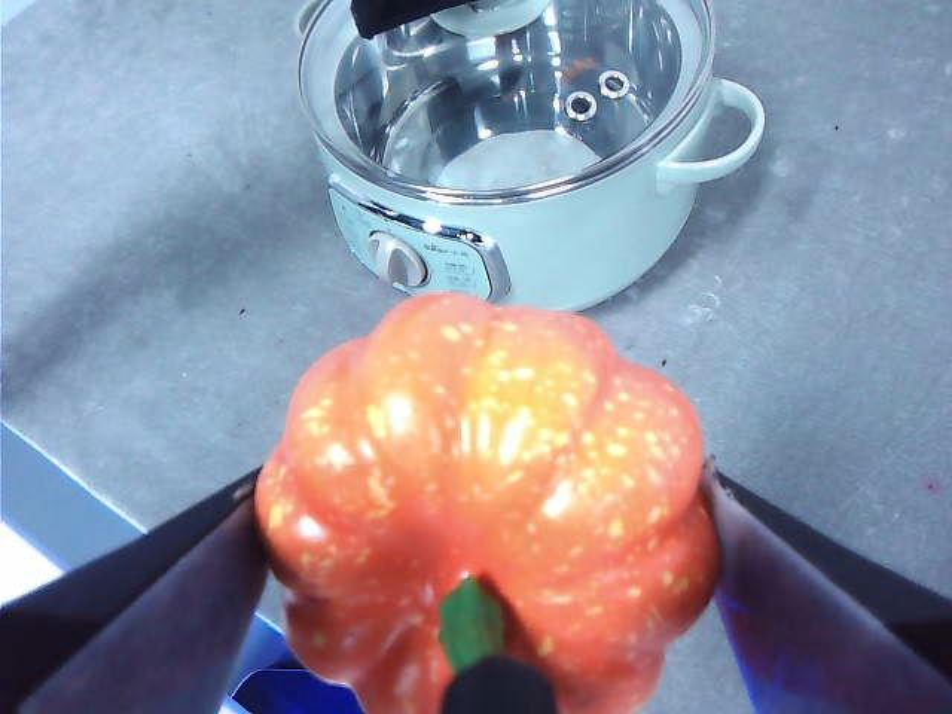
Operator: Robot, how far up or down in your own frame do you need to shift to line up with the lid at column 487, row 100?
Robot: up by 2.7 inches
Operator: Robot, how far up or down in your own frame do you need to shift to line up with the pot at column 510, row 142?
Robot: up by 1.5 inches
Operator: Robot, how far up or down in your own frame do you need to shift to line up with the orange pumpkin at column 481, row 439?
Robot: up by 1.2 inches
